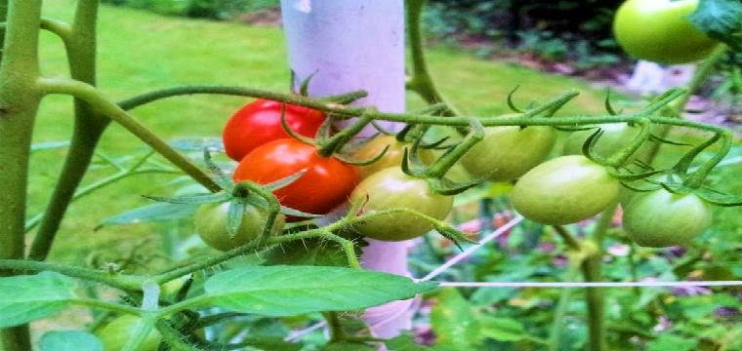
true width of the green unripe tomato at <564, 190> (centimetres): 2
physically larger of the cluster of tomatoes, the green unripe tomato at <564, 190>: cluster of tomatoes
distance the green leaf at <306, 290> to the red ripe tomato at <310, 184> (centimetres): 8
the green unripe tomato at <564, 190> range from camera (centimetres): 32
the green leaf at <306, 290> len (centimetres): 5
